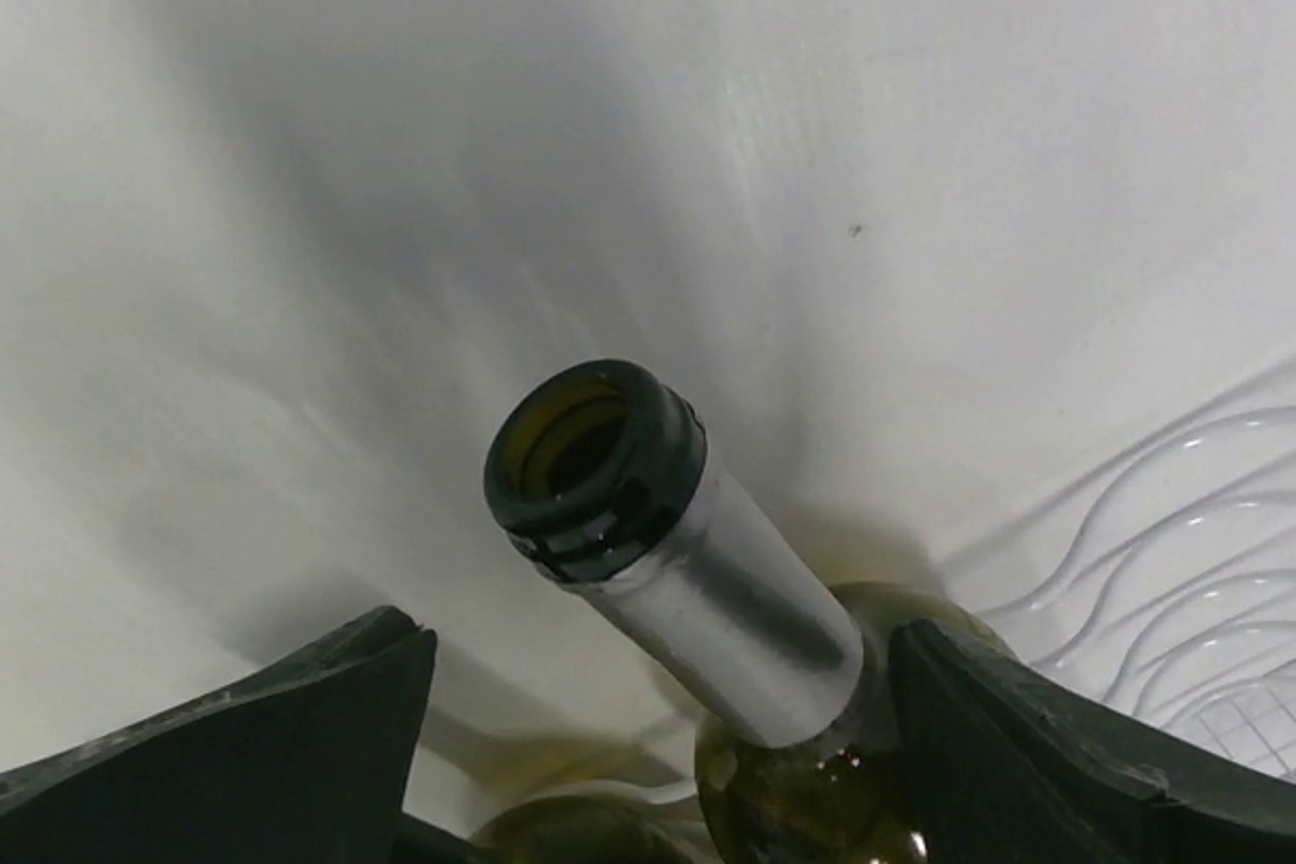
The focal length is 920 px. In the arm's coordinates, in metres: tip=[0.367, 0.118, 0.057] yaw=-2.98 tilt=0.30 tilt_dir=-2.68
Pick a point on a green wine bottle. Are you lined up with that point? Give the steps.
Green wine bottle: at (693, 587)
Spot straight below the gripper: (657, 620)
Error right in the picture: about 0.001 m
Error up in the picture: about 0.025 m
Picture right, in the arm's axes = (cos(yaw), sin(yaw)) = (cos(-2.98), sin(-2.98)) = (-0.987, -0.161)
Picture up, in the arm's axes = (-sin(yaw), cos(yaw)) = (0.161, -0.987)
Move = error right * picture right + error up * picture up = 0.001 * (-0.987, -0.161) + 0.025 * (0.161, -0.987) = (0.003, -0.025) m
New position = tip + move = (0.367, 0.118) + (0.003, -0.025) = (0.370, 0.093) m
Distance to move = sqrt(0.003^2 + (-0.025)^2) = 0.025 m
Lined up (within 0.02 m)? 0.025 >= 0.02, so no
